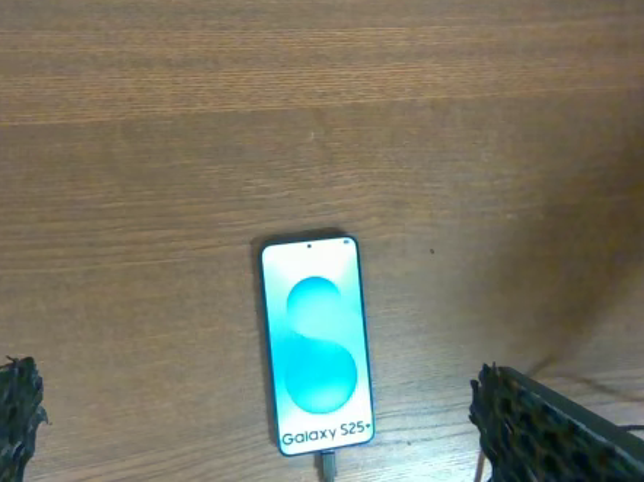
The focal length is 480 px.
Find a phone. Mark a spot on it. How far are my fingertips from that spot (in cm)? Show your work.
Where the fingertips would meet: pixel (261, 388), depth ≈ 9.5 cm
Phone: pixel (312, 275), depth ≈ 35.2 cm
Forward = object depth − fingertip depth = 35.2 − 9.5 = 25.7 cm
Right of the fingertips ≈ 3.5 cm
Down from the fingertips ≈ 0.7 cm
Straight-line distance = √(forward² + right² + down²) = √(25.7² + 3.5² + 0.7²) = 25.9 cm
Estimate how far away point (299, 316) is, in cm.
35.0
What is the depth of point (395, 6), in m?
0.380
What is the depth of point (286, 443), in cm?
34.7
